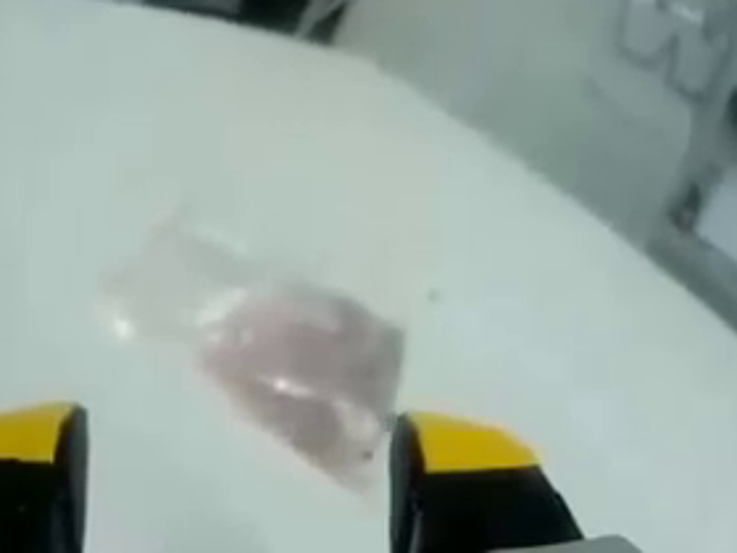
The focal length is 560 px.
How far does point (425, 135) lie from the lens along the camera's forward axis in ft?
2.321

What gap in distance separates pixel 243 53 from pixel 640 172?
2249mm

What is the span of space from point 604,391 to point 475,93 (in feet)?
9.208

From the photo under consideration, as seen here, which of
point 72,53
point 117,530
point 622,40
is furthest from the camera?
point 622,40

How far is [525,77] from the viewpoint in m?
2.805

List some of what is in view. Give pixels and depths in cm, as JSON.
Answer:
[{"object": "resealable bag", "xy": [254, 343], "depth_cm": 22.9}]

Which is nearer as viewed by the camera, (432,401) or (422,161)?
(432,401)

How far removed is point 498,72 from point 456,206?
103.07 inches

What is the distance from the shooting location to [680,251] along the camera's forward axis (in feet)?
7.391

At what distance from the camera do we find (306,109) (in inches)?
21.24

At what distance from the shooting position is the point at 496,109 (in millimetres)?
2922

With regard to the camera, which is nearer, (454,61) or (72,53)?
(72,53)

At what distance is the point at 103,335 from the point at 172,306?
0.125 feet

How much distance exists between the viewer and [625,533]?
0.254 meters

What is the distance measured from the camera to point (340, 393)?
0.721ft

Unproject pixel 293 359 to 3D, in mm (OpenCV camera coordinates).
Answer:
(-30, 35, 232)

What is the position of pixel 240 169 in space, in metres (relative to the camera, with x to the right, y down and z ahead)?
(-0.084, -0.070, 0.354)

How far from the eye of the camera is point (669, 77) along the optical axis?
251.9 cm
